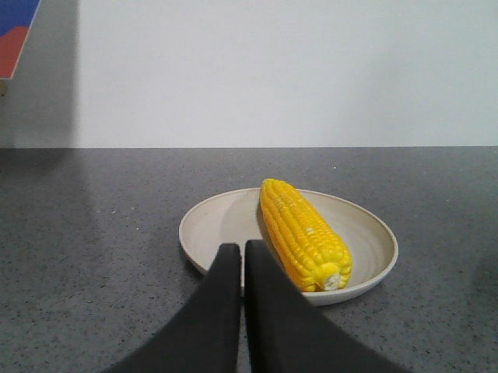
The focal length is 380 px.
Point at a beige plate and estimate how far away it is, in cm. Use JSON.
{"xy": [229, 217], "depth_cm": 40.4}
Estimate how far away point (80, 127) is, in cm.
66.8
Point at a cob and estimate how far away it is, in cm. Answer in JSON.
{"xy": [315, 256], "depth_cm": 28.0}
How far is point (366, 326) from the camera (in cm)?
27.3
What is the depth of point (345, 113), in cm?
70.0
